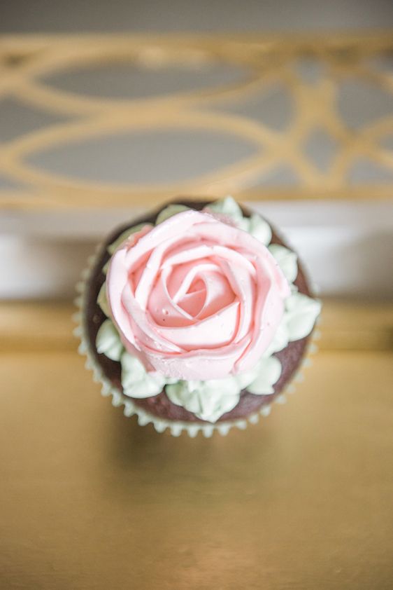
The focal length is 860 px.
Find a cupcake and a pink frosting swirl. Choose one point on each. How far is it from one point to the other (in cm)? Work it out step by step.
Cupcake: at (196, 317), depth ~ 23.1 cm
Pink frosting swirl: at (196, 296), depth ~ 23.4 cm
Gap across the image ~ 0.5 cm
Depth gap = 23.4 - 23.1 = 0.3 cm
Distance = sqrt(gap across the image**2 + depth gap**2) = sqrt(0.5**2 + 0.3**2) = 0.6 cm
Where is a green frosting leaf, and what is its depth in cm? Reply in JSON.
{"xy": [125, 237], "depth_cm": 25.7}
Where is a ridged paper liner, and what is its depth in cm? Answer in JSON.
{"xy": [150, 417], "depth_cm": 26.1}
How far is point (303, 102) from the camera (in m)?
0.340
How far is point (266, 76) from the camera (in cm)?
34.2
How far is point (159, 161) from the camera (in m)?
0.342
